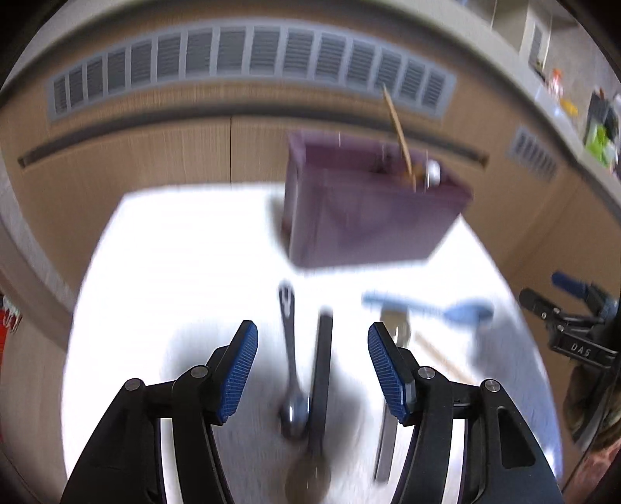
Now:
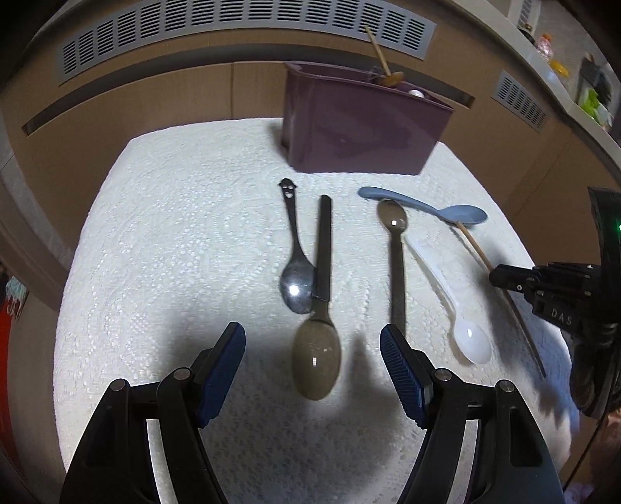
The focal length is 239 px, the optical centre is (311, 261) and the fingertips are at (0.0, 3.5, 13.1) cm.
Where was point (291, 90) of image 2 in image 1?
[294, 171]
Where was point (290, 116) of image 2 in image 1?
[292, 199]
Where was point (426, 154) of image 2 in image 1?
[437, 239]
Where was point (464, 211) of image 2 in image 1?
[471, 310]
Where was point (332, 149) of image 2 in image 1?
[336, 239]
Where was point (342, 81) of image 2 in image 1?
[350, 178]
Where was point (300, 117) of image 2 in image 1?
[303, 211]
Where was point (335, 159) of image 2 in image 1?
[339, 251]
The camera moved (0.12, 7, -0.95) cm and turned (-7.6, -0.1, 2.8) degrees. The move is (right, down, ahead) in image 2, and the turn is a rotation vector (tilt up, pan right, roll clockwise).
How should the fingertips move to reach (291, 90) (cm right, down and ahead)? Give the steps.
In image 1: (294, 171)
Lens distortion: too large to triangulate
Depth by eye ≈ 18.4 cm
Right of the camera ≈ -1.9 cm
Down from the camera ≈ -16.3 cm
Offset = (right, down, depth) - fingertips = (-1.9, -16.3, 18.4) - (0.0, 3.5, 13.1) = (-1.9, -19.8, 5.3) cm
Between the fingers? no
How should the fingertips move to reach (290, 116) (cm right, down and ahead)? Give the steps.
In image 1: (292, 199)
Lens distortion: too large to triangulate
Depth by eye ≈ 21.0 cm
Right of the camera ≈ -2.2 cm
Down from the camera ≈ -14.7 cm
Offset = (right, down, depth) - fingertips = (-2.2, -14.7, 21.0) - (0.0, 3.5, 13.1) = (-2.2, -18.2, 7.9) cm
Between the fingers? no
